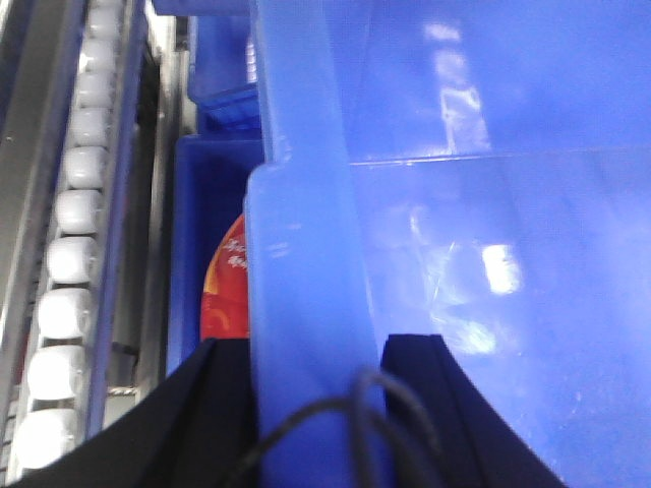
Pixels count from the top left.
How far away does the blue bin @ (488, 203) sit from the point where this was shot?
Answer: ~304mm
How far away does pixel (399, 262) sit from the point where this was shot?
Answer: ~288mm
How far away does pixel (569, 175) sit from the point where this was shot?
Answer: ~317mm
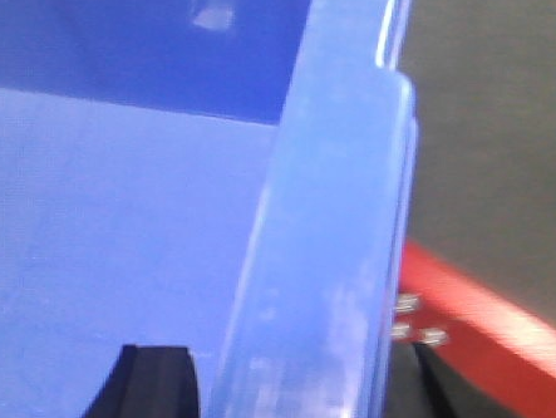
How far away does pixel (256, 138) sit from the point where this was shot?
Answer: ~313mm
How far away does pixel (370, 310) sit from the point where this was shot?
Answer: ~95mm
How far away does pixel (368, 60) sit from the point where this was shot?
Answer: ~114mm
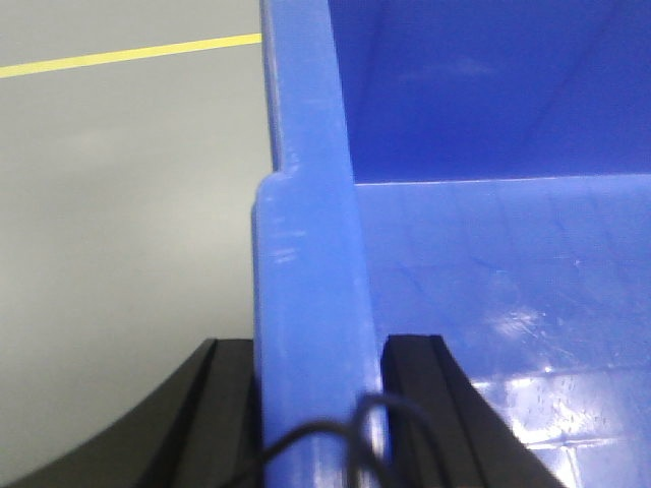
How far away does the blue bin @ (488, 263) sit from the point where this was shot?
Answer: ~302mm
How far away does pixel (600, 16) sit from the point where this was shot?
Answer: ~221mm
How far away does pixel (386, 68) sit from the point where this was shot?
Answer: ~229mm
